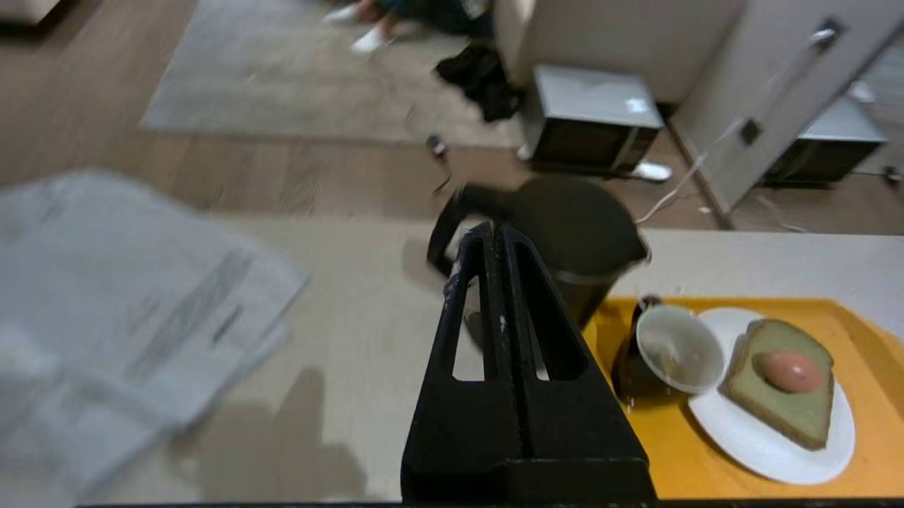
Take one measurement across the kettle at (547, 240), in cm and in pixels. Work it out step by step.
Physical span ≈ 16.6 cm
Edge pixels: (448, 201), (626, 271)
Span in pixels = √((626 − 448)² + (271 − 201)²) = 191 px
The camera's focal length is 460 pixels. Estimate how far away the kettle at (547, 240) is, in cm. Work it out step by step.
Depth = focal length × physical span / span in pixels = 460 × 16.6 / 191 = 40.0 cm
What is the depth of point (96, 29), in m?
2.08
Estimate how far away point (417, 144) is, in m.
1.95
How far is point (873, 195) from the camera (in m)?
2.12
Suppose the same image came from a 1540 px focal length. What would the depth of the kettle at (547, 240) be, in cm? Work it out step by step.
Depth = focal length × physical span / span in pixels = 1540 × 16.6 / 191 = 133.8 cm
